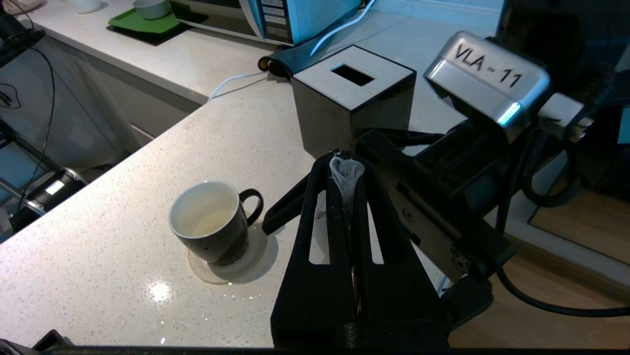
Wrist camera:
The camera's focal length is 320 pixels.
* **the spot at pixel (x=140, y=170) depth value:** 58 centimetres.
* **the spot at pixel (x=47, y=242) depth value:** 50 centimetres.
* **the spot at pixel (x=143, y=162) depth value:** 59 centimetres.
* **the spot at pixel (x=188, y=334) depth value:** 39 centimetres.
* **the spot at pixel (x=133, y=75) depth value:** 90 centimetres.
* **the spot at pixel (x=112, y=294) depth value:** 44 centimetres.
